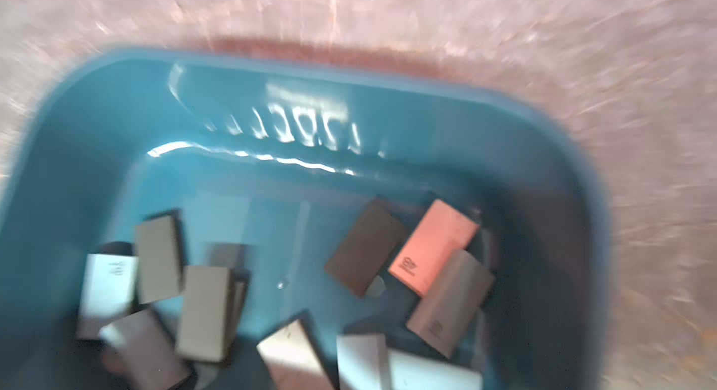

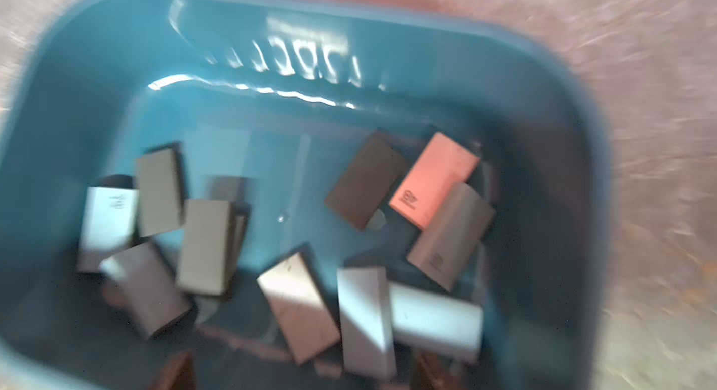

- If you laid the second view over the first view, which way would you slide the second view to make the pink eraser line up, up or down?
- Down.
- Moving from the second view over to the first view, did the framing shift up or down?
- Up.
